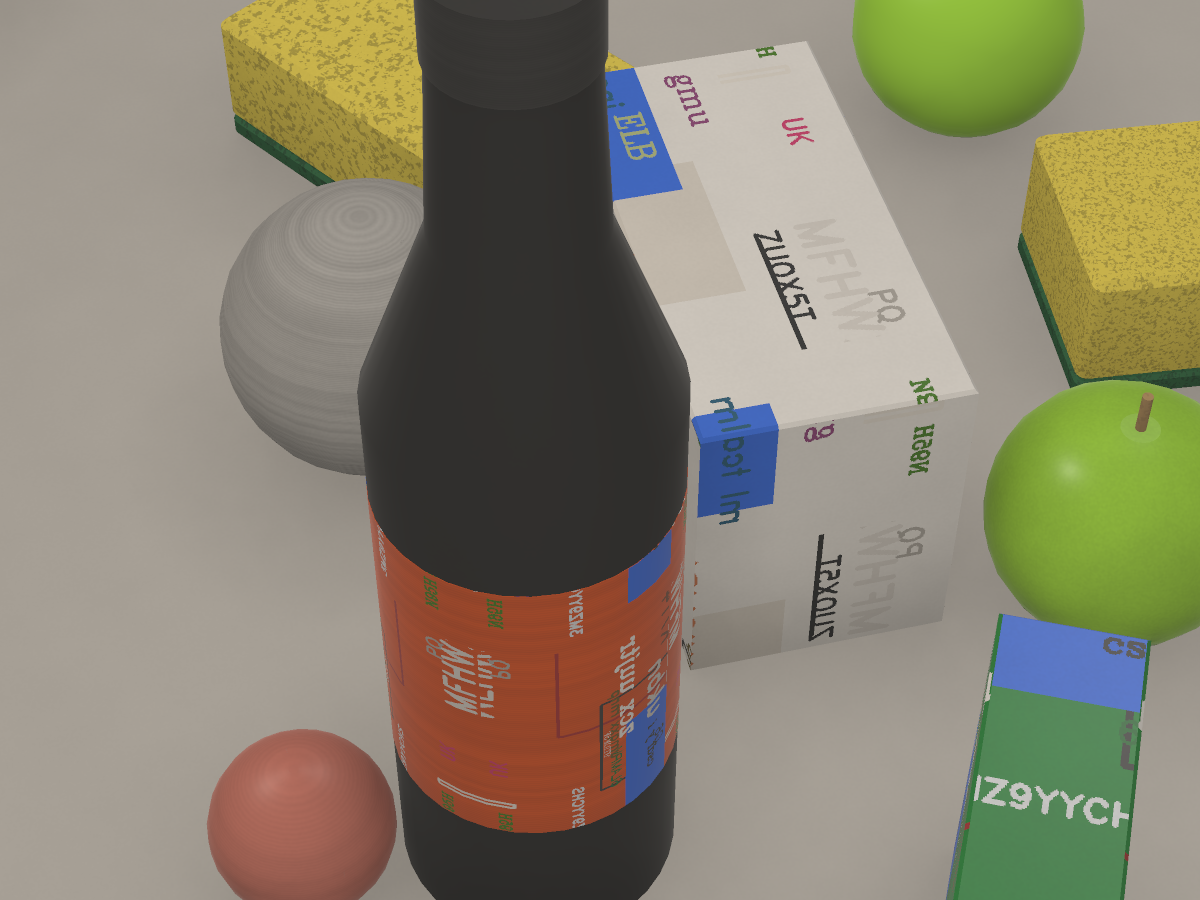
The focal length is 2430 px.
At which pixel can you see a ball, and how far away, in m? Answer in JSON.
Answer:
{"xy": [302, 819], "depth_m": 0.495}

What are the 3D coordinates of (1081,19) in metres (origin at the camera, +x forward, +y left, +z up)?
(0.672, -0.133, 0.119)

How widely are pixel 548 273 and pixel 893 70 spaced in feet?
0.97

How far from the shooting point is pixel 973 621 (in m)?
0.58

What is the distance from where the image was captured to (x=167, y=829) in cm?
53.8

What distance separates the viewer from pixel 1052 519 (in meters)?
0.54

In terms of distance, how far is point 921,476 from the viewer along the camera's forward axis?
1.754ft

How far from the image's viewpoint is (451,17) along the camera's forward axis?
1.187ft

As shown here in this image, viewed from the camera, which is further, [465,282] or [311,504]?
[311,504]

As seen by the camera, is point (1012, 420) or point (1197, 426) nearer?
point (1197, 426)

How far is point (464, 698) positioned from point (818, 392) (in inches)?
4.32

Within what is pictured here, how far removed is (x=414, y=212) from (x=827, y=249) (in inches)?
3.86

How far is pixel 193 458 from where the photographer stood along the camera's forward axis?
0.61 m

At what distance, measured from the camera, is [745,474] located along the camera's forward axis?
0.52 m

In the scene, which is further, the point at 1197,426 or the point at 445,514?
the point at 1197,426

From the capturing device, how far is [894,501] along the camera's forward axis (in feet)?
1.77

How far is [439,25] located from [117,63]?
378 millimetres

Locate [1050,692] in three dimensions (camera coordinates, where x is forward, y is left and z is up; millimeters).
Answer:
(459, -85, -46)
